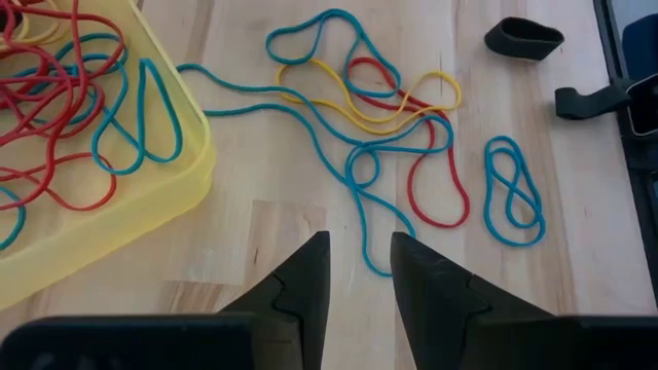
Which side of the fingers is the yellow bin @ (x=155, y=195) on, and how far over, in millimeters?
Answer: 79 mm left
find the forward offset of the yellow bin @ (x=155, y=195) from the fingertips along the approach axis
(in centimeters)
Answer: 2.3 cm
